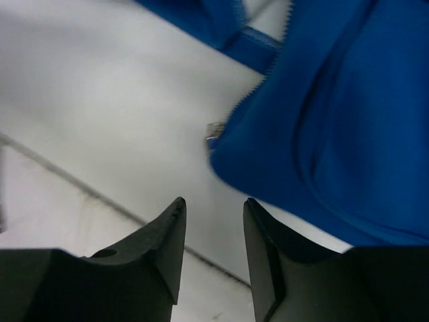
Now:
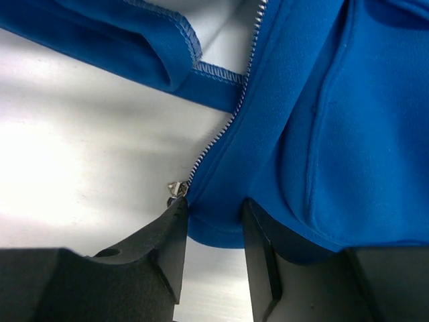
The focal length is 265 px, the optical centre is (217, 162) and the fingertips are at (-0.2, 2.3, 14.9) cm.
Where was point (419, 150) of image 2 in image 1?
out of view
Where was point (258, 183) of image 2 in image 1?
[275, 138]
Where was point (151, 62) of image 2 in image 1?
[205, 23]
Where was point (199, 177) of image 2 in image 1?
[230, 125]
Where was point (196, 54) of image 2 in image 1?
[240, 18]
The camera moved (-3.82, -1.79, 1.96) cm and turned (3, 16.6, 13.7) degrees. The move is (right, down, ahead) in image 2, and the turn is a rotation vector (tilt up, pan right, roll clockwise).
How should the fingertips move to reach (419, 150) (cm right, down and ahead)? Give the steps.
Match in image 1: out of view, so can't triangulate
Depth by eye: about 13.2 cm
Right of the camera = (x - centre x) * depth / focal length = (419 - 217) * 13.2 / 265 = 10.1 cm
Down from the camera = (y - centre y) * depth / focal length = (150 - 162) * 13.2 / 265 = -0.6 cm
Offset = (right, down, depth) - fingertips = (10.1, -0.6, 13.2) - (-0.2, 2.3, 14.9) = (10.3, -2.9, -1.7) cm
Between the fingers? no
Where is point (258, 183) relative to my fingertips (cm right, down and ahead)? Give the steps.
Match in image 1: (275, 138)
Lens distortion: small
Without the rotation = (275, 138) rotated by (-3, -16.6, -13.7) degrees = (192, 149)
Parallax in x = 192 - 258 = -66 px
Pixels from centre = 192 - 217 = -25 px
Depth = (focal length * move right - pixels from centre * move ahead) / parallax = (265 * (-3.82) - (-25) * 1.96) / (-66) = (-1012.3 - (-49)) / (-66) = -963.3 / (-66) = 14.6 cm
Right of the camera = (x - centre x) * depth / focal length = (258 - 217) * 14.6 / 265 = 2.3 cm
Down from the camera = (y - centre y) * depth / focal length = (183 - 162) * 14.6 / 265 = 1.2 cm
Offset = (right, down, depth) - fingertips = (2.3, 1.2, 14.6) - (-0.2, 2.3, 14.9) = (2.5, -1.1, -0.3) cm
Between the fingers? maybe
